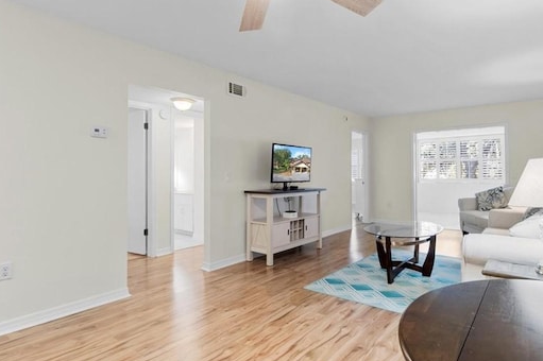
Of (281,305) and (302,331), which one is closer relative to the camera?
(302,331)

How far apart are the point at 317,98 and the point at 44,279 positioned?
407 centimetres

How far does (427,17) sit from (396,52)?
2.42 ft

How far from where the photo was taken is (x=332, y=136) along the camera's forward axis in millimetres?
5676

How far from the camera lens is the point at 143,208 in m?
4.46

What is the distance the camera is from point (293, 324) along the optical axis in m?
2.33

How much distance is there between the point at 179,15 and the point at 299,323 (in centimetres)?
247

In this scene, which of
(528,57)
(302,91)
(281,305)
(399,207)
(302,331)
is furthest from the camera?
(399,207)

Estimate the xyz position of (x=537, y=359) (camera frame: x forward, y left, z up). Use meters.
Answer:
(0.63, -0.55, -0.37)

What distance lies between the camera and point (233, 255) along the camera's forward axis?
13.0 feet

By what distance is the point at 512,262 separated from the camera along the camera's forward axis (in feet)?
6.45

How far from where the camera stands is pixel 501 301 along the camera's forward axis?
94 centimetres

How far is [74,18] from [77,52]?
0.82ft

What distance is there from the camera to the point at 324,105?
5480 mm

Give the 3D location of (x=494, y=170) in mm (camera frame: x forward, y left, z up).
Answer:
(7150, -5245, 238)

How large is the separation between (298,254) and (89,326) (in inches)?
99.1

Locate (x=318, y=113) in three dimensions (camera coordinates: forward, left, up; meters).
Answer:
(5.34, -0.80, 1.14)

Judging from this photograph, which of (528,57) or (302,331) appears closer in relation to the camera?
(302,331)

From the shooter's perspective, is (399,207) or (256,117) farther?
(399,207)

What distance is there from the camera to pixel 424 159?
831 cm

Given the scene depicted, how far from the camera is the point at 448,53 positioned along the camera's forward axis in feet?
10.2

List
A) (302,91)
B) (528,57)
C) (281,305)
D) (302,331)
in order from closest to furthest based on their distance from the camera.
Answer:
1. (302,331)
2. (281,305)
3. (528,57)
4. (302,91)

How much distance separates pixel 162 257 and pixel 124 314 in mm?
1799
